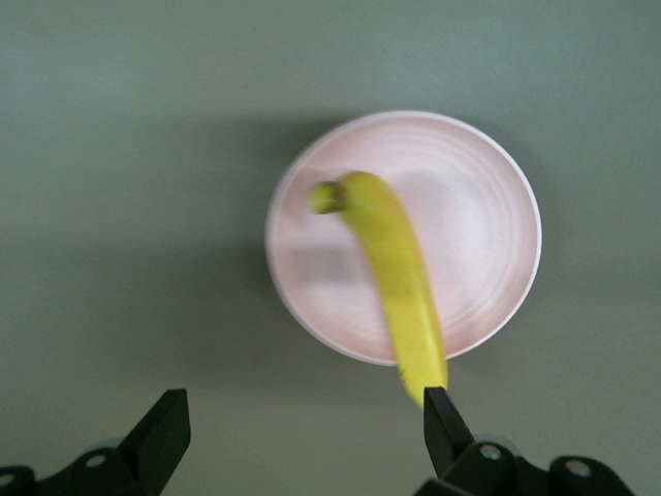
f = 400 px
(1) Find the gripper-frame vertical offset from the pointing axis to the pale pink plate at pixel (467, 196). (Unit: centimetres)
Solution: It's 8.3 centimetres up.
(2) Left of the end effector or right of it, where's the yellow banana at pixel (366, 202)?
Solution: Right!
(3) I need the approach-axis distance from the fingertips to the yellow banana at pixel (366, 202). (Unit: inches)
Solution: Something like 4.0 inches.
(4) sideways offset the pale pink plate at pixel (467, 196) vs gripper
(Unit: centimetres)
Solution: Looks like 11.0 centimetres to the right.
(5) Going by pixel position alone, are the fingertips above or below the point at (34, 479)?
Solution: In the photo, the fingertips are above the point at (34, 479).
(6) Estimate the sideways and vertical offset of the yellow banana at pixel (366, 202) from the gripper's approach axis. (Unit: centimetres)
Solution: The gripper should go 3.3 centimetres to the right and 7.9 centimetres up.
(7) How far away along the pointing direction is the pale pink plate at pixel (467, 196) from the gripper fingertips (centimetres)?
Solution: 13.7 centimetres along the approach axis.
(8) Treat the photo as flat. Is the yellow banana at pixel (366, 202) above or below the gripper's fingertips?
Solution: The yellow banana at pixel (366, 202) appears above the gripper's fingertips in the photo.
